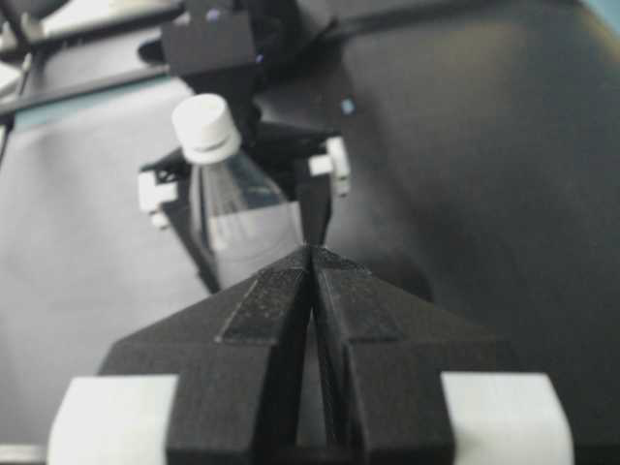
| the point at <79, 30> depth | 81.6cm |
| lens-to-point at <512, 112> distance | 59.1cm |
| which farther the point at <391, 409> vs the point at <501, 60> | The point at <501, 60> |
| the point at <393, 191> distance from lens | 54.8cm |
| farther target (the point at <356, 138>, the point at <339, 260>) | The point at <356, 138> |
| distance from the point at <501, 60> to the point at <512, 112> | 9.0cm |
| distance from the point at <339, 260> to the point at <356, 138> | 47.8cm |
